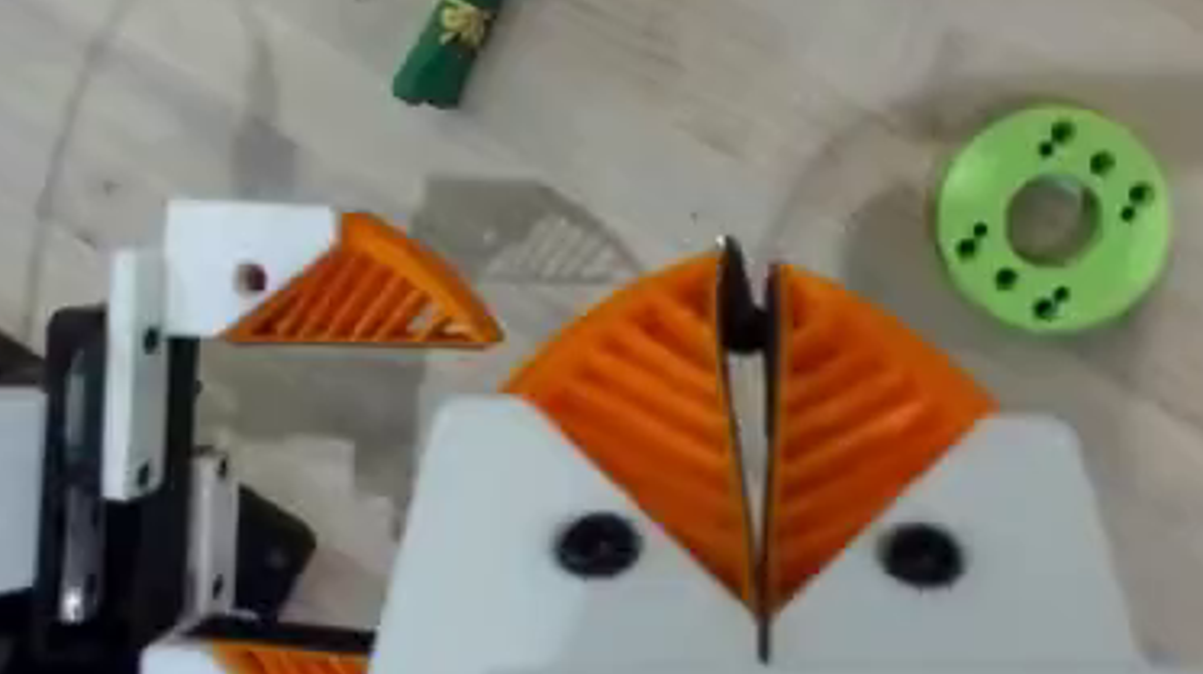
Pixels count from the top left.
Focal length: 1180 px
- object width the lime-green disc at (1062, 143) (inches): 3.5
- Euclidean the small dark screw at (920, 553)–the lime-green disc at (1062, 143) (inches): 14.5
